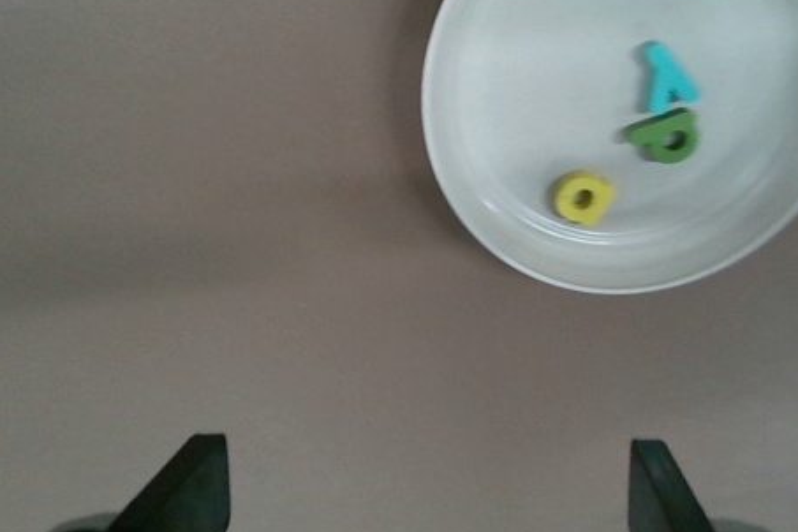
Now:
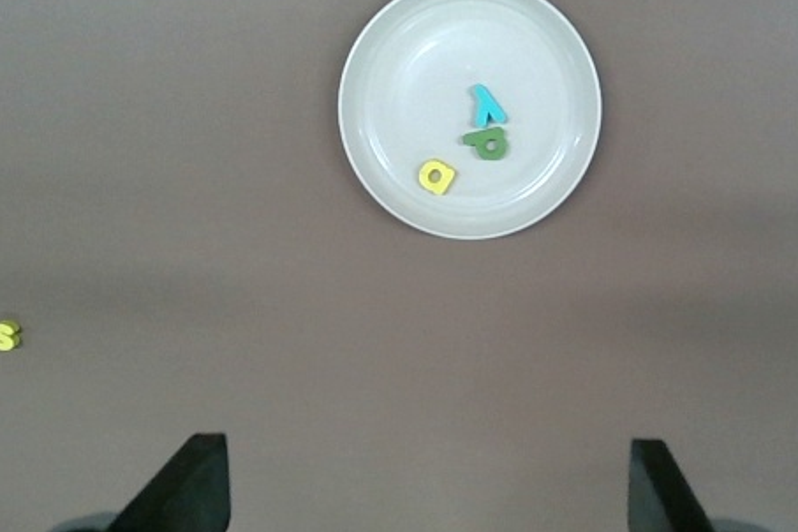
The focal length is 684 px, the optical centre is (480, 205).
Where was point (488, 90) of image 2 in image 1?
[671, 51]
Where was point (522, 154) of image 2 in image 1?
[718, 148]
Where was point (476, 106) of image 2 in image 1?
[649, 79]
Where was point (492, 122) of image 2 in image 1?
[674, 102]
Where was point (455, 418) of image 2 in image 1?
[596, 499]
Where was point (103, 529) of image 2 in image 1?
on the gripper
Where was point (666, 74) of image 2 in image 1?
out of view
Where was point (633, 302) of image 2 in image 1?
out of view
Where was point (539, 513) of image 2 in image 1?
out of view
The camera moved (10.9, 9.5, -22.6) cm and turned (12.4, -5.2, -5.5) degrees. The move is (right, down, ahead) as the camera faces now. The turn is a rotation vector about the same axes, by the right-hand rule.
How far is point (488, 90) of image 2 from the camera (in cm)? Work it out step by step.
In image 1: (671, 51)
Lens distortion: small
Corrected for the turn = (671, 51) rotated by (-12.4, 5.2, 5.5) degrees = (742, 221)
Disparity in x = 742 − 488 = 254 px
Pixels from centre = 742 − 480 = 262 px
Depth = (focal length × move right − pixels from centre × move ahead) / disparity = (684 × 10.9 − 262 × (-22.6)) / 254 = (7455.6 − (-5921.2)) / 254 = 13376.8 / 254 = 52.7 cm
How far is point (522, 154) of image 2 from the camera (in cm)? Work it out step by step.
In image 1: (718, 148)
Lens distortion: small
Corrected for the turn = (718, 148) rotated by (-12.4, 5.2, 5.5) degrees = (790, 325)
Disparity in x = 790 − 522 = 268 px
Pixels from centre = 790 − 480 = 310 px
Depth = (focal length × move right − pixels from centre × move ahead) / disparity = (684 × 10.9 − 310 × (-22.6)) / 268 = (7455.6 − (-7006)) / 268 = 14461.6 / 268 = 54.0 cm
